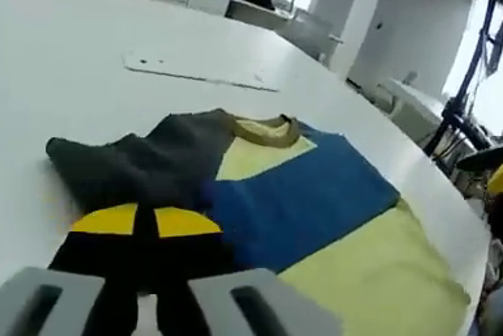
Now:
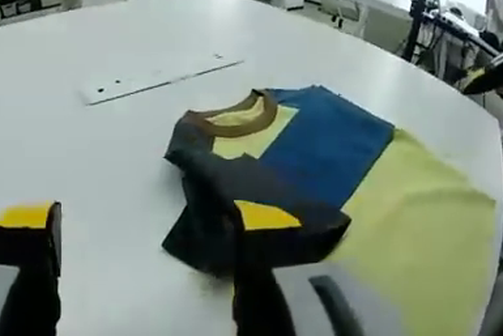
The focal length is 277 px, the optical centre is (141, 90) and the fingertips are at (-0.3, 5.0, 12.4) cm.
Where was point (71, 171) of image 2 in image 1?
[91, 112]
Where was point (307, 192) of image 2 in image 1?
[304, 215]
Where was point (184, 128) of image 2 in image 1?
[211, 120]
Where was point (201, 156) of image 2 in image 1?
[217, 148]
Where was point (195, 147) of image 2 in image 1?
[215, 138]
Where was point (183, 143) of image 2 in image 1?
[206, 127]
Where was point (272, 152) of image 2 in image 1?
[280, 170]
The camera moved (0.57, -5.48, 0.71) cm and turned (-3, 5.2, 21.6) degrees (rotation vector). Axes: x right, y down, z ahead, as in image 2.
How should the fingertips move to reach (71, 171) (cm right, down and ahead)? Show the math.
In image 1: (91, 112)
Lens distortion: too large to triangulate
Estimated depth ≈ 27.2 cm
Right of the camera ≈ -7.3 cm
Down from the camera ≈ 8.4 cm
Offset = (right, down, depth) − fingertips = (-7.3, 8.4, 27.2) − (-0.3, 5.0, 12.4) = (-7.0, 3.4, 14.8) cm
Is that point where the fingertips would close? no
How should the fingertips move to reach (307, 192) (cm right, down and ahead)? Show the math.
In image 1: (304, 215)
Lens distortion: too large to triangulate
Estimated depth ≈ 21.3 cm
Right of the camera ≈ 15.6 cm
Down from the camera ≈ 9.6 cm
Offset = (right, down, depth) − fingertips = (15.6, 9.6, 21.3) − (-0.3, 5.0, 12.4) = (15.9, 4.6, 8.9) cm
Is that point where the fingertips would close? no
